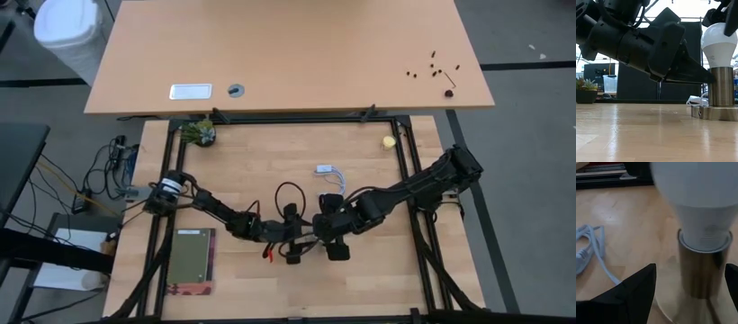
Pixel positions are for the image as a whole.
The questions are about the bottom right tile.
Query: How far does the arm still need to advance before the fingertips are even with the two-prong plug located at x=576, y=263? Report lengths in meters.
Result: Around 0.07 meters to go.
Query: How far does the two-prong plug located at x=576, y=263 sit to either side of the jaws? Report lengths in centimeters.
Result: Estimate: 14 centimeters left.
